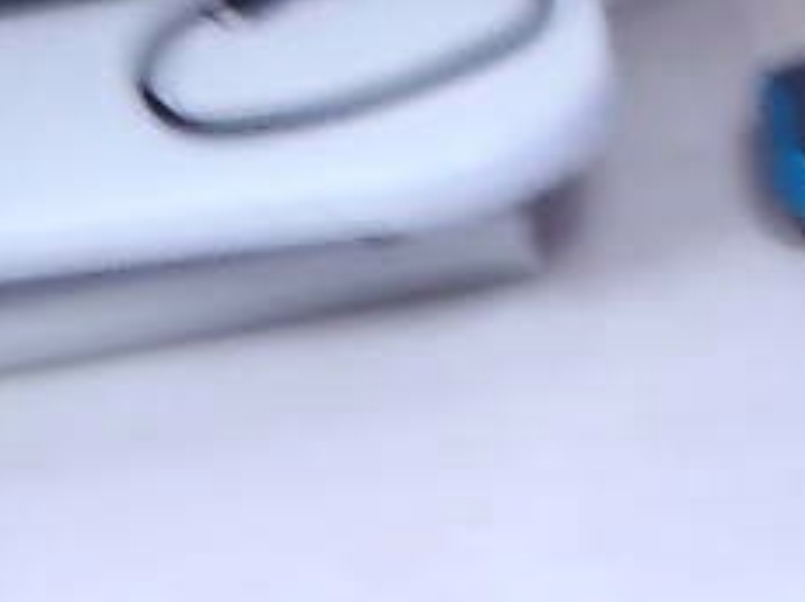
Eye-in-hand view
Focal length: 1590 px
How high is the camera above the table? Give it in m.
The camera is at 0.226 m.
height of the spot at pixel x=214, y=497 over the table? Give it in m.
It's 0.000 m up.
